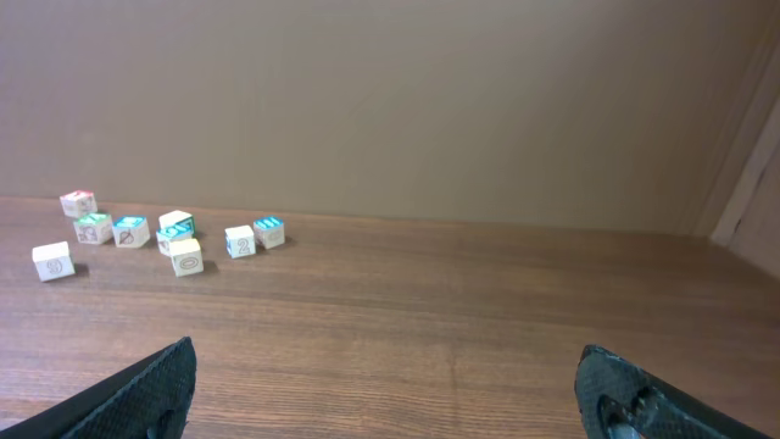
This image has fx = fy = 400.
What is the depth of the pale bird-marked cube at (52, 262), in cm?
44.8
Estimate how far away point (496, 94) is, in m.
0.567
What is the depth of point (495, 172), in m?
0.617
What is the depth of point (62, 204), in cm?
56.6
